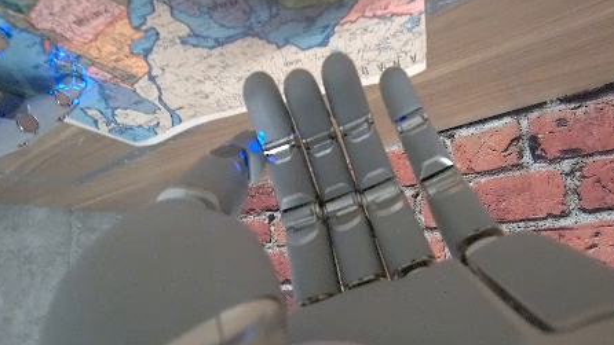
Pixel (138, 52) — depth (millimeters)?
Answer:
251 millimeters
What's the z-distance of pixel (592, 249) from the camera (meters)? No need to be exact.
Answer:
0.35 meters
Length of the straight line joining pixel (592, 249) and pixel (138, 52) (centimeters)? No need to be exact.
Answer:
52 centimeters
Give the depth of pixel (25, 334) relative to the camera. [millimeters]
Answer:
616 millimeters
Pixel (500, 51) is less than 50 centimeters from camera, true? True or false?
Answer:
true
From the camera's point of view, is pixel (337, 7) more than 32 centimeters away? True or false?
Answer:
false
